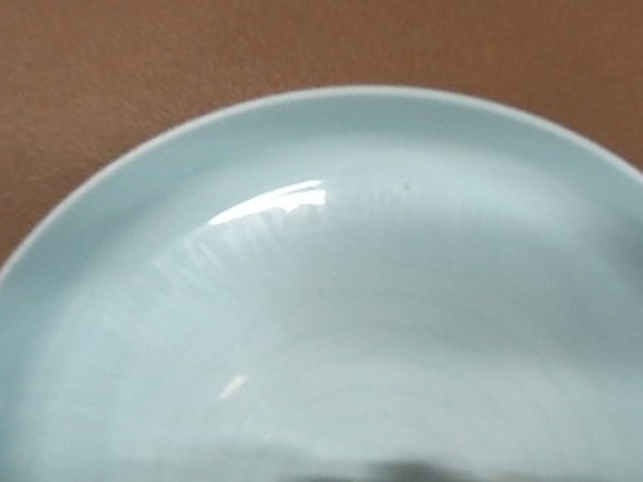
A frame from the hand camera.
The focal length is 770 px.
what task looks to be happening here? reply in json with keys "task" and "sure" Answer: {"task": "maybe reaching for or looking over a light blue plate", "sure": false}
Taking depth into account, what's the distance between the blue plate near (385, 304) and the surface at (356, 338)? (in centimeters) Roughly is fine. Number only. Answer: 1
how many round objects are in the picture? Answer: there's just one round object.
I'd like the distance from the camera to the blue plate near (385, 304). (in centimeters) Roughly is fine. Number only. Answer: 16
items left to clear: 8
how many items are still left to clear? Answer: there are 8 items left to clear.
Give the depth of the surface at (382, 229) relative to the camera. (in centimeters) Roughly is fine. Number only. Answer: 16
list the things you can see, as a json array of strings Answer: ["light blue plate", "brown surface"]
